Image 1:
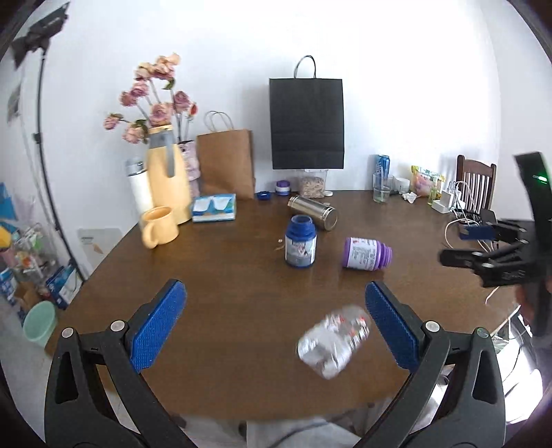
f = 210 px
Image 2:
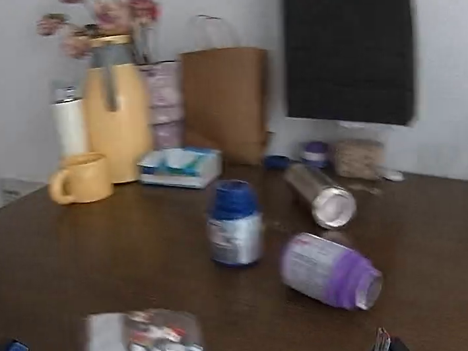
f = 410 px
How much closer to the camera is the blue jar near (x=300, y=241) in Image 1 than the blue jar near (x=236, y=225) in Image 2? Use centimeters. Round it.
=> 7 centimetres
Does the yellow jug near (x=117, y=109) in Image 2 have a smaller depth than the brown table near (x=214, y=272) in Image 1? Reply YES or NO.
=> NO
